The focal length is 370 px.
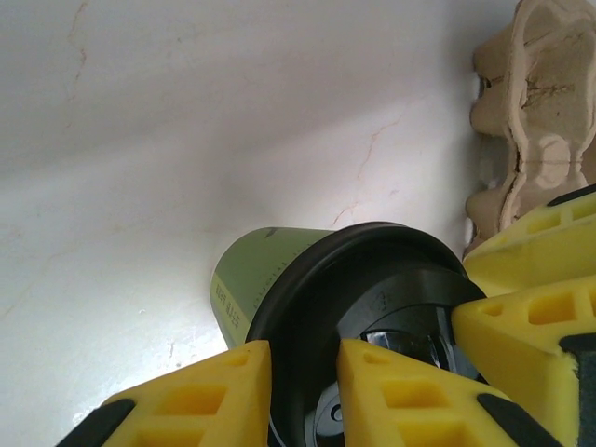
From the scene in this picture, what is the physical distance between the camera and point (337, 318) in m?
0.090

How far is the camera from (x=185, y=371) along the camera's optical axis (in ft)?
0.243

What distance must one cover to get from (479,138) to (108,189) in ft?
0.843

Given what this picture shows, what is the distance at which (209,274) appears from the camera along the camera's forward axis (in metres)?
0.197

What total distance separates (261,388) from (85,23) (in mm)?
171

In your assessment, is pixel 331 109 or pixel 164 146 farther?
pixel 331 109

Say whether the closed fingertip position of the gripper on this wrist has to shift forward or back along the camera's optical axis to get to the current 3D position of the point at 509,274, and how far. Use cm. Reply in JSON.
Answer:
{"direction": "forward", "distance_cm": 3.0}

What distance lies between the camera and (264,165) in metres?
0.204

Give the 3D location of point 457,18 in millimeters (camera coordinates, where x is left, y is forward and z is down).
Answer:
(-112, 256, -145)

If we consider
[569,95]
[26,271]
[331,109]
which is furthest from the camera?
[569,95]

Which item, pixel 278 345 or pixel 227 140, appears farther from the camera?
pixel 227 140

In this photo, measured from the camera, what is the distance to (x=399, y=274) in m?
0.096

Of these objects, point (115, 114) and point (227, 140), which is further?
point (227, 140)

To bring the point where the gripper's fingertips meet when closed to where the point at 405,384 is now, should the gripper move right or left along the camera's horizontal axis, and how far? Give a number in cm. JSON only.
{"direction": "right", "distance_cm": 1.9}

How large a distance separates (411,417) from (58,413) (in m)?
0.184

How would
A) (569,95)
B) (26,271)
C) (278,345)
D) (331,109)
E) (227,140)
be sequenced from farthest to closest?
(569,95) → (331,109) → (227,140) → (26,271) → (278,345)

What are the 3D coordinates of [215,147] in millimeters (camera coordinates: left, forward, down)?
(43, 191, -39)

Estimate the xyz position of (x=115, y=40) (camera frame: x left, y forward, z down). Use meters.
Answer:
(0.083, 0.165, -0.083)

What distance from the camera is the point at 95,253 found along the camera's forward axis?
0.171 m

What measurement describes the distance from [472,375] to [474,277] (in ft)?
0.111

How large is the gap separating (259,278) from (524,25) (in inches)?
8.72

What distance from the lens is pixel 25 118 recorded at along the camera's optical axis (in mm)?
154

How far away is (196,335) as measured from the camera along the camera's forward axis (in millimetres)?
198

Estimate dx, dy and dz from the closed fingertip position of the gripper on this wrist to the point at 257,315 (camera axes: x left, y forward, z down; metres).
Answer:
(0.013, 0.007, -0.009)

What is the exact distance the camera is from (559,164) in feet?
0.818

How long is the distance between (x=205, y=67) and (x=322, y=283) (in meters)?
0.139

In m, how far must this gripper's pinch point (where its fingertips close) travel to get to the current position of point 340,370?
0.010
